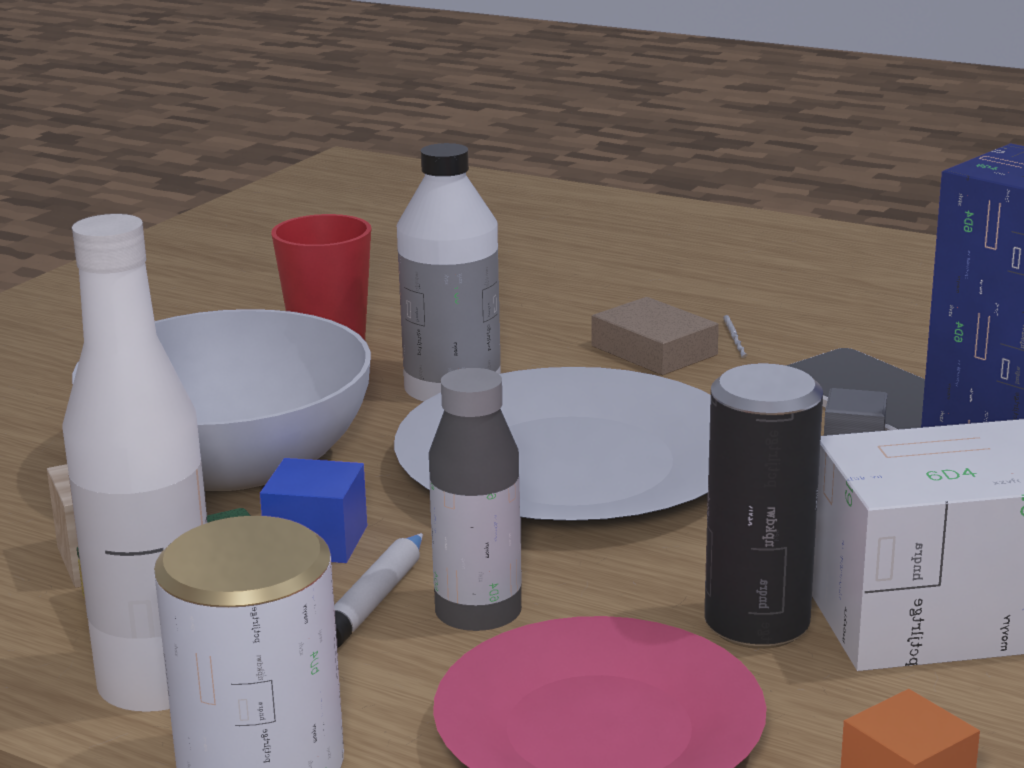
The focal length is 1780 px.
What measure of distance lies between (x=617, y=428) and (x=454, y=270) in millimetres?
143

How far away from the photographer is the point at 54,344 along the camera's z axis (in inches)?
49.75

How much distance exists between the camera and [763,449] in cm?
83.1

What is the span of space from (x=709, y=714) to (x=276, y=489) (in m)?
0.28

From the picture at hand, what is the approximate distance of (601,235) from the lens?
1.46m

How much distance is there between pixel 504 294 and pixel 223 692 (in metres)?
0.64

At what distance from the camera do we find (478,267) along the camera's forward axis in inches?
44.29

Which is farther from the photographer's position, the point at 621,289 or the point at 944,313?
the point at 621,289

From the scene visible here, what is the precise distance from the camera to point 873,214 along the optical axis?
4066 mm

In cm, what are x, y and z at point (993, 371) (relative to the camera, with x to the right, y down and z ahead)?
(25.9, -0.7, 95.9)

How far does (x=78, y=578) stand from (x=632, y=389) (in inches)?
14.80

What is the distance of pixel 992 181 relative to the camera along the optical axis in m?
0.93

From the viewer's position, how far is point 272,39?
5.84 m

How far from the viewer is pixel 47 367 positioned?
1.23 m

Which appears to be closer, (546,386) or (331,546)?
(331,546)

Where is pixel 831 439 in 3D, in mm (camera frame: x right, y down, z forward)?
(160, 28, 892)

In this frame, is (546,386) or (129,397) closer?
(129,397)
